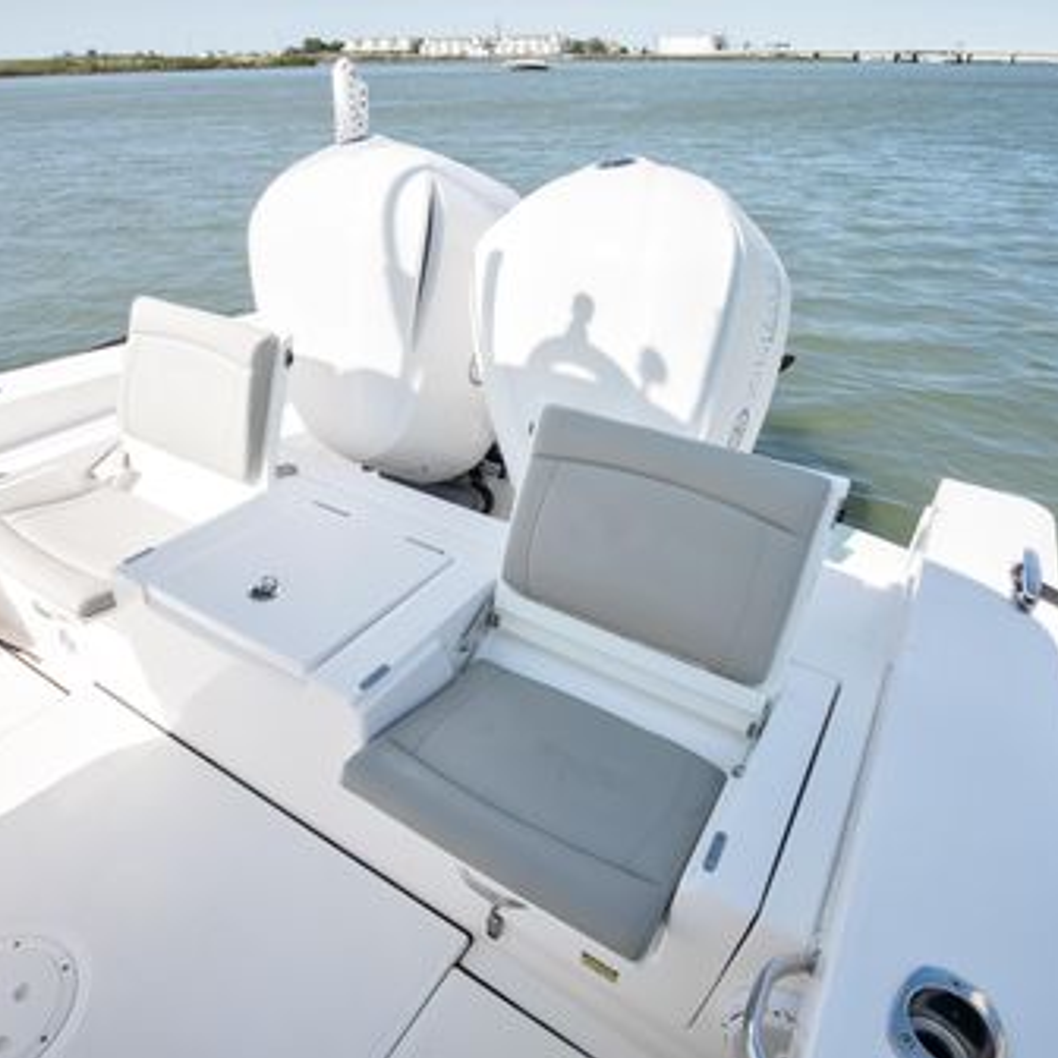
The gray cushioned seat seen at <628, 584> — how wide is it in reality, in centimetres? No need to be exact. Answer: 45
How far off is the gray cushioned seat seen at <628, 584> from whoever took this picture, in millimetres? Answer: 1368
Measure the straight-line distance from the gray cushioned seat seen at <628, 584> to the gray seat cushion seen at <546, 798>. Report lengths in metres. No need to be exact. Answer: 0.35
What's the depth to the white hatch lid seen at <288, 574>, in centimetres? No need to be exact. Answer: 160
